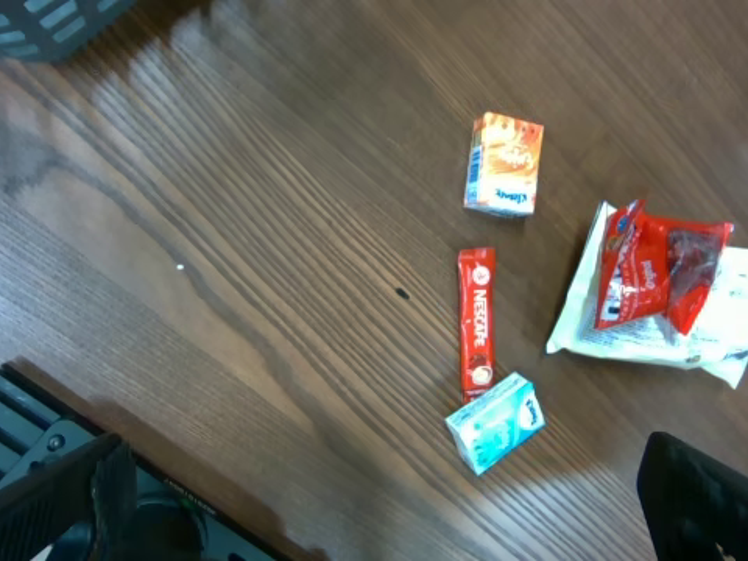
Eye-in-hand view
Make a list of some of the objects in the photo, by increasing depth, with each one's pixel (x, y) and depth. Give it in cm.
red plastic wrapper: [649, 265], 39.0 cm
light blue tissue pack: [488, 427], 39.7 cm
red plastic wrapper: [476, 267], 41.3 cm

